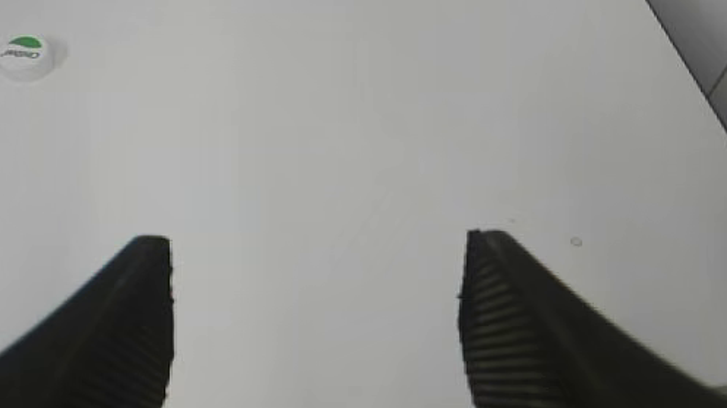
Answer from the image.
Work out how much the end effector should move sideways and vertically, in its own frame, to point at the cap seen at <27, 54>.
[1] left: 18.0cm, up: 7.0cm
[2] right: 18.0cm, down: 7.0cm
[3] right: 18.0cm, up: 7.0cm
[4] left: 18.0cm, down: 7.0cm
4
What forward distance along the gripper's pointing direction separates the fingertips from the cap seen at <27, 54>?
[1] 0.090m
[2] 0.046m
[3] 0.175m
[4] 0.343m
4
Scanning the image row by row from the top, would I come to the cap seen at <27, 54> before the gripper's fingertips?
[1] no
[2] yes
2
